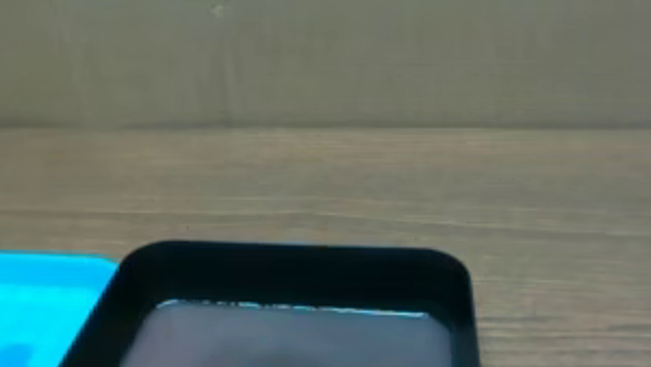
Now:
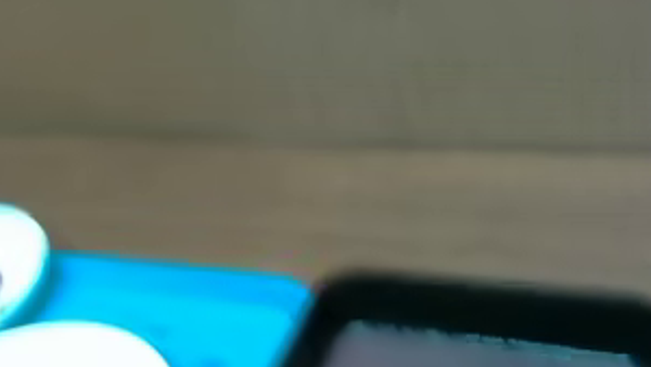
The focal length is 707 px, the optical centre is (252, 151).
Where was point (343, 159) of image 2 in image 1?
[165, 139]
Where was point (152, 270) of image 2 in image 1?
out of view
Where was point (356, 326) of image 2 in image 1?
[169, 301]
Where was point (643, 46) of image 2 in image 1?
[442, 24]
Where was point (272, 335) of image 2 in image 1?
[80, 316]
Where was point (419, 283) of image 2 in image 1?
[230, 251]
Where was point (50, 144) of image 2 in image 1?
out of view
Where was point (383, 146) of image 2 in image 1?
[205, 126]
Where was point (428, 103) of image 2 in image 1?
[248, 81]
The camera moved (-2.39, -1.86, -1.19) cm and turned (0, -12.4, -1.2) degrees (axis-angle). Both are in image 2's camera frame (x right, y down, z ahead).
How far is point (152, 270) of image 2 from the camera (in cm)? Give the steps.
Same point in image 1: out of view, so can't triangulate
Depth: about 50.5 cm
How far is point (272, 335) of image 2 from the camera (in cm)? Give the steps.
Same point in image 1: (80, 316)
Lens distortion: small
With the camera's turn undone = (80, 316) rotated by (0, 12.4, 1.2) degrees = (233, 309)
Parallax in x = 233 - 272 = -39 px
Pixels from centre = 233 - 252 = -19 px
Depth = (focal length * move right - pixels from centre * move ahead) / parallax = (707 * (-2.39) - (-19) * (-1.19)) / (-39) = (-1689.73 - 22.61) / (-39) = -1712.34 / (-39) = 43.9 cm
